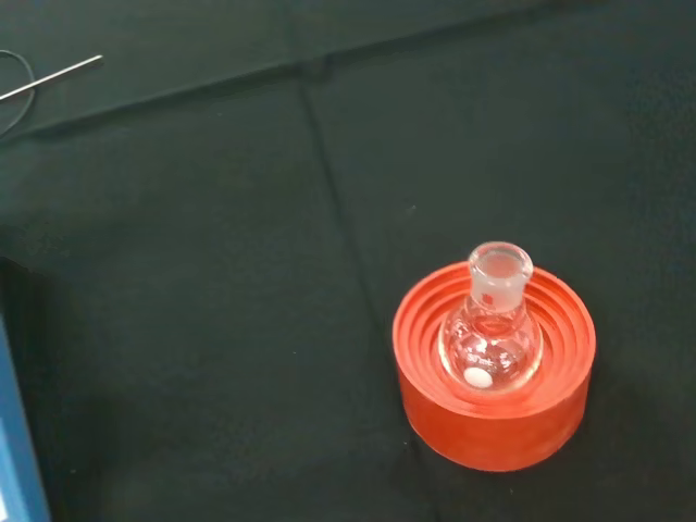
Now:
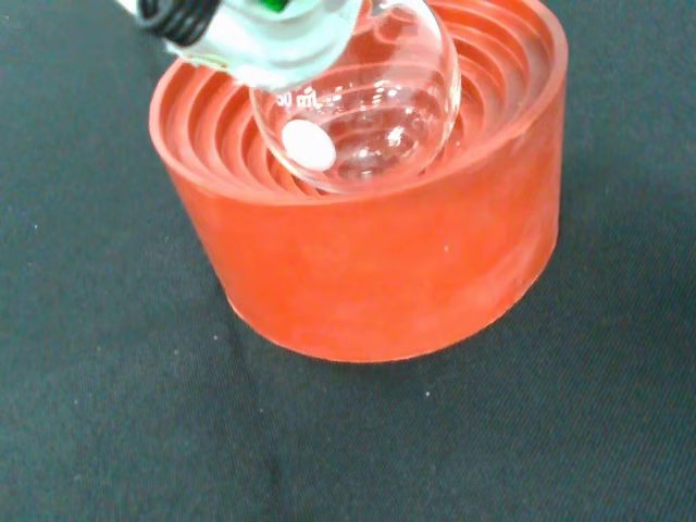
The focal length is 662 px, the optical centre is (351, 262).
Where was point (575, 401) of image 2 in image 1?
[580, 505]
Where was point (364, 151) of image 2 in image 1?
[494, 377]
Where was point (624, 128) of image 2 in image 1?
[630, 346]
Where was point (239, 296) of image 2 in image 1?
[423, 428]
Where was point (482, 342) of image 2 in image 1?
[540, 467]
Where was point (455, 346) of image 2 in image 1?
[526, 468]
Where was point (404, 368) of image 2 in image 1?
[501, 475]
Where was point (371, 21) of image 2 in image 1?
[505, 323]
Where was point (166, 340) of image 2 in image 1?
[380, 439]
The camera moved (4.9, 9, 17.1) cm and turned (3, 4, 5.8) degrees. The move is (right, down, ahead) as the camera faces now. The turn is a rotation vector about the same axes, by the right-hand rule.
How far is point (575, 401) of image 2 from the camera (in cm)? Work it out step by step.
Match in image 1: (580, 505)
Lens distortion: small
Corrected for the turn = (580, 505) rotated by (-3, -4, -5.8) degrees = (558, 517)
Disparity in y = 517 - 401 = 116 px
Pixels from centre = 517 - 262 = 255 px
Depth = (focal length · move down - pixels from centre · move ahead) / disparity = (662 · 9 - 255 · 17.1) / 116 = (5958 - 4360.5) / 116 = 1597.5 / 116 = 13.8 cm
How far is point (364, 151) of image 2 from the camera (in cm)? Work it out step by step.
Match in image 1: (494, 377)
Lens distortion: small
Corrected for the turn = (494, 377) rotated by (-3, -4, -5.8) degrees = (460, 399)
Disparity in y = 399 - 151 = 248 px
Pixels from centre = 399 - 262 = 137 px
Depth = (focal length · move down - pixels from centre · move ahead) / disparity = (662 · 9 - 137 · 17.1) / 248 = (5958 - 2342.7) / 248 = 3615.3 / 248 = 14.6 cm
